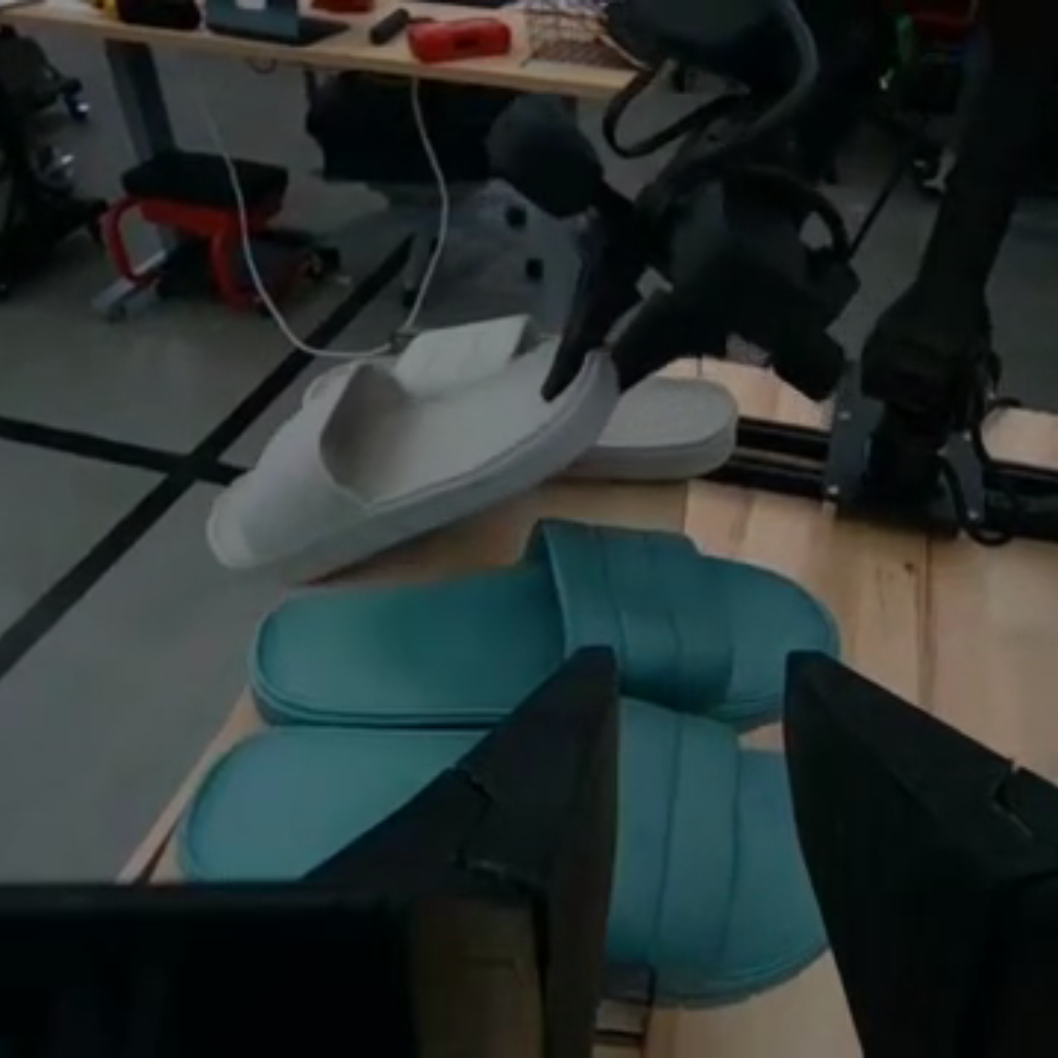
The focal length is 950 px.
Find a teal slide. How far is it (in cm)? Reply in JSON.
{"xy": [409, 656], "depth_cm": 41.7}
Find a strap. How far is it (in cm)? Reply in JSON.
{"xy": [639, 592], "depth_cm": 41.1}
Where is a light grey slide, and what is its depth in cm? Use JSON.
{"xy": [389, 459], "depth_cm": 49.2}
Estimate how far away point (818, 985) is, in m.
0.490
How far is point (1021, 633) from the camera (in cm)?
68.1
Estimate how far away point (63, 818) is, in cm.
145.8
